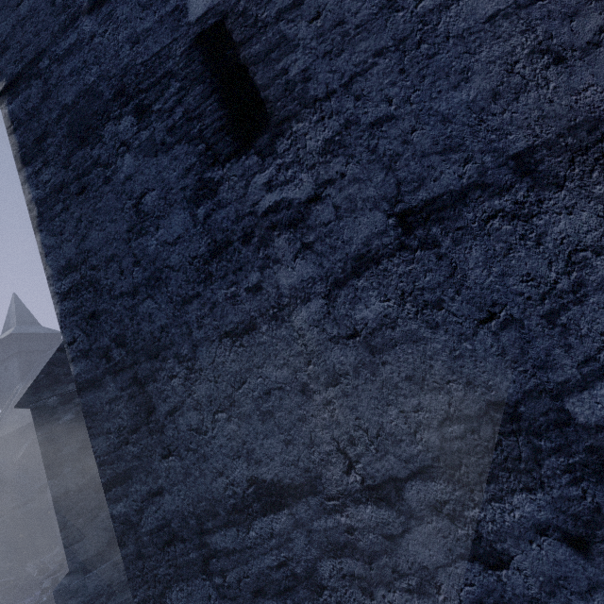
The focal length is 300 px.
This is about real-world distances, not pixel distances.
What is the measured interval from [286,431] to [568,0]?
2290mm

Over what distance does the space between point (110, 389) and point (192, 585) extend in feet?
3.80

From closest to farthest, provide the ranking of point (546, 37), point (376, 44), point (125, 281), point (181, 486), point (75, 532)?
point (546, 37), point (376, 44), point (181, 486), point (125, 281), point (75, 532)

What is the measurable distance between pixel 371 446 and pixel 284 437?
42cm

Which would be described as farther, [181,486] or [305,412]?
[181,486]

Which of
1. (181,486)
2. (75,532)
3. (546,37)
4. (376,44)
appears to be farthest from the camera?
(75,532)

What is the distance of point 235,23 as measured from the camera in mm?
1768

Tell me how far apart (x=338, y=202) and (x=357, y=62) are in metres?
0.72

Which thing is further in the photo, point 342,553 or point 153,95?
point 153,95

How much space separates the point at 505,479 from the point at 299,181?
5.36 ft

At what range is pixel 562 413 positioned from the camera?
1.19 metres

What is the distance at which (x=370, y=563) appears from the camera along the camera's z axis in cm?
135

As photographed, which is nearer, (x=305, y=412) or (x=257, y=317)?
(x=305, y=412)

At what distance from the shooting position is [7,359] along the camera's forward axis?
25.9m

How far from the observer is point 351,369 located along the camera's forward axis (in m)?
1.44

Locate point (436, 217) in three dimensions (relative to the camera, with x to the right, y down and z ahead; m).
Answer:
(0.61, -0.38, 1.38)

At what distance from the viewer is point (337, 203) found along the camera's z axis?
1515 mm

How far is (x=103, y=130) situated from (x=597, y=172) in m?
2.71

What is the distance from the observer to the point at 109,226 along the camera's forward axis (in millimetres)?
1938

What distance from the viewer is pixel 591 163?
4.00 ft

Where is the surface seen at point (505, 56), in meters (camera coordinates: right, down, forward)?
(0.90, -1.09, 1.34)

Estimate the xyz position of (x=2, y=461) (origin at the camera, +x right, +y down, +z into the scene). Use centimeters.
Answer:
(-1542, 823, 1554)

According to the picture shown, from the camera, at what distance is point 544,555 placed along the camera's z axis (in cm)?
118
